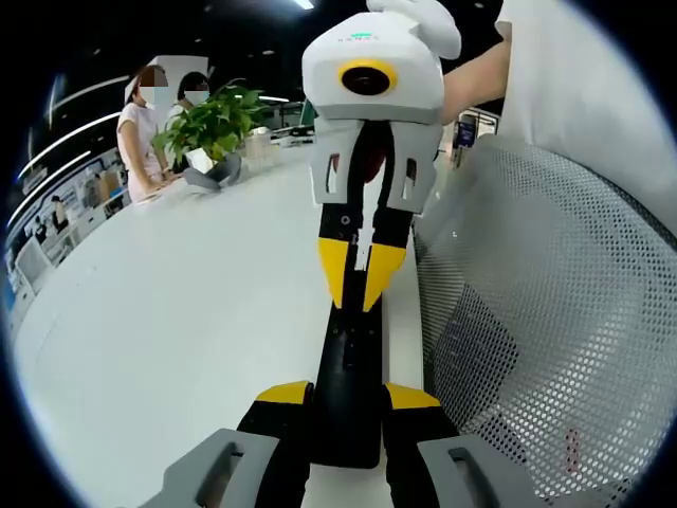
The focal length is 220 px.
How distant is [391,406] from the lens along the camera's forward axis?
8.2 centimetres

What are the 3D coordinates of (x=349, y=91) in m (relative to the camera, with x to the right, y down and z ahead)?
(0.000, -0.098, 0.091)

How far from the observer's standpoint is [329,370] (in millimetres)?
125

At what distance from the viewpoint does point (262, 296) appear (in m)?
0.188

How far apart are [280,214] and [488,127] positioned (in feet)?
22.599

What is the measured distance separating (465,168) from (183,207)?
0.566 meters

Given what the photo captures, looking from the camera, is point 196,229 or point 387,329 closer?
point 387,329

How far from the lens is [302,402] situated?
0.274 ft

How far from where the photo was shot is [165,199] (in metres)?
0.508

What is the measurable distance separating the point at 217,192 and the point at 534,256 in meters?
0.614

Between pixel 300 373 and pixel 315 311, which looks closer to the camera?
pixel 300 373

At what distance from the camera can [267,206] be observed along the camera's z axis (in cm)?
36.0

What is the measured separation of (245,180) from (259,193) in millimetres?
165

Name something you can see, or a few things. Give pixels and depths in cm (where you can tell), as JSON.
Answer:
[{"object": "white table", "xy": [159, 318]}, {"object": "potted plant", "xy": [212, 122], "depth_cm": 41.1}, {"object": "slim black remote control", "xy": [349, 365], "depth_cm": 12.6}]

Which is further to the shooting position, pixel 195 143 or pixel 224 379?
pixel 195 143

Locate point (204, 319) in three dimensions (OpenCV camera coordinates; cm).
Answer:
(-12.7, 4.0, 16.3)

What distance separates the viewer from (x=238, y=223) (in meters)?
0.309

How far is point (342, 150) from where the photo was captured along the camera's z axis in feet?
0.419
